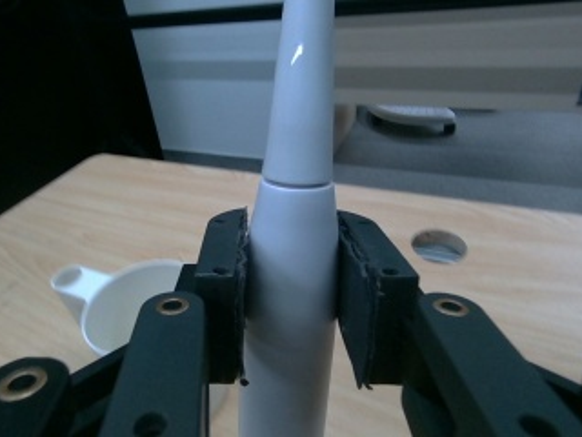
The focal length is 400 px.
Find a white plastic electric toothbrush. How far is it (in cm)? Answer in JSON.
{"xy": [291, 232], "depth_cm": 8.6}
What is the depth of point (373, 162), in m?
1.645
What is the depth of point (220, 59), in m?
1.313
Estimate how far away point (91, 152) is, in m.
1.412
